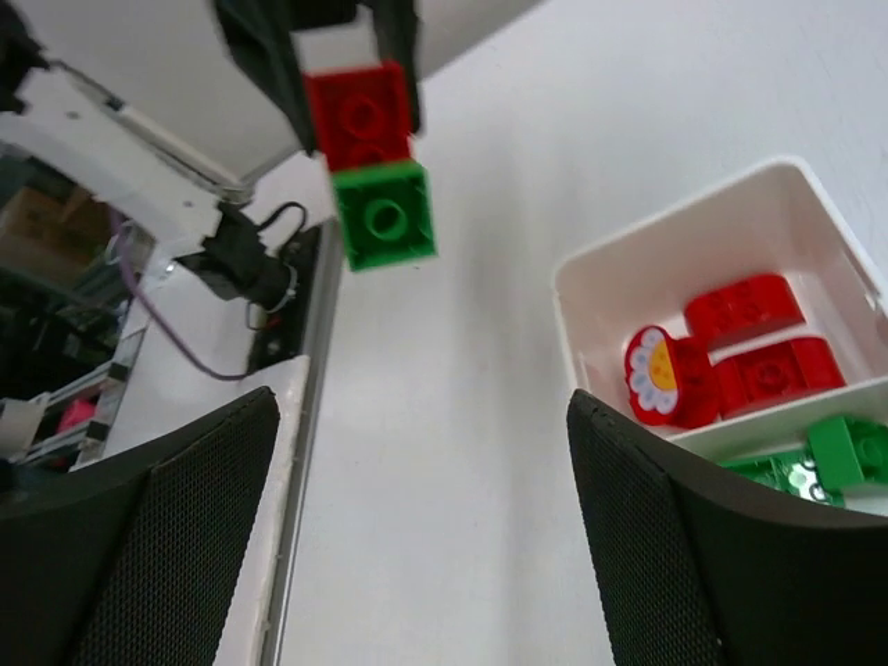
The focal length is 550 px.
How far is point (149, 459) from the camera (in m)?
0.09
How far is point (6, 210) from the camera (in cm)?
398.6
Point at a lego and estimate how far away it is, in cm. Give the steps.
Location: (756, 305)
Edge pixels: (733, 283), (750, 338)
Size in pixels = √((750 - 733)² + (338 - 283)²) = 58 px
Real size ≈ 3.4 cm
Depth = focal length · real size / size in pixels = 550 · 3.4 / 58 = 32.2 cm
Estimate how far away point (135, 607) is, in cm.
8.3
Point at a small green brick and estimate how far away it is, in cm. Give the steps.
Location: (383, 200)
Edge pixels: (377, 167), (394, 262)
Size in pixels = √((394 - 377)² + (262 - 167)²) = 97 px
Real size ≈ 3.3 cm
Depth = focal length · real size / size in pixels = 550 · 3.3 / 97 = 18.7 cm
